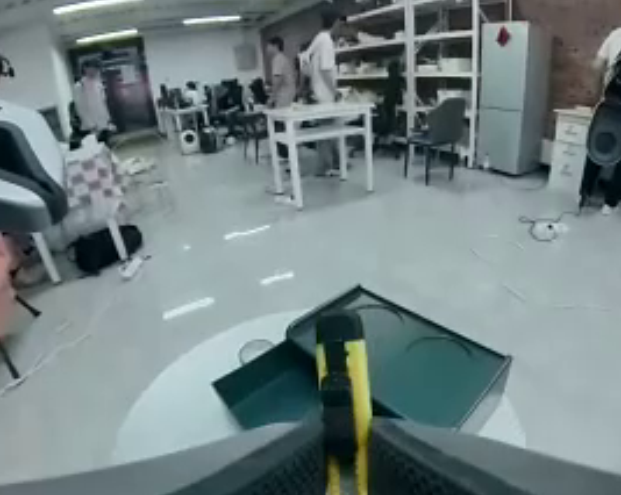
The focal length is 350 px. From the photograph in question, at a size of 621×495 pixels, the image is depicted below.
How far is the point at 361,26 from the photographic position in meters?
5.367

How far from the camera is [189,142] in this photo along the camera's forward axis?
672.6 cm

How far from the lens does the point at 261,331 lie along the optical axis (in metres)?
0.609

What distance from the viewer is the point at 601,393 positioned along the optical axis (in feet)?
3.662

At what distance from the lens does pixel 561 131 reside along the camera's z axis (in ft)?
9.752

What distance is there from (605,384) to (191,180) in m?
5.007

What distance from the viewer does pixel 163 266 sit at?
2651 mm

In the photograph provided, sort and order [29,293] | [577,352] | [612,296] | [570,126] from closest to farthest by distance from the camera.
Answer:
[577,352] → [612,296] → [29,293] → [570,126]

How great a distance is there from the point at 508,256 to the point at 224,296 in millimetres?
1897

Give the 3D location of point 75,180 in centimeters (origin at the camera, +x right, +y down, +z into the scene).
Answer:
(-173.9, -49.6, 234.4)

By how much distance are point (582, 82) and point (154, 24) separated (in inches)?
285.09

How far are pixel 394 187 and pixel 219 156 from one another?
3.627m

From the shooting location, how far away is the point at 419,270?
215.8 centimetres

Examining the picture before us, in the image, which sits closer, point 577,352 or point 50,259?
point 577,352

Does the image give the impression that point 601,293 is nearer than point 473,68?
Yes

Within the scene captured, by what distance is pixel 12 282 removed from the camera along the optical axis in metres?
2.579

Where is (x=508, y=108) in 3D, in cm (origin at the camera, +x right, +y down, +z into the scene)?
(219.7, -158.1, 344.1)

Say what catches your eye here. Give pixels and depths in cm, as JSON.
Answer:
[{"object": "box", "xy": [380, 359], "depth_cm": 41.9}, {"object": "knife", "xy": [340, 465], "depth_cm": 9.7}]
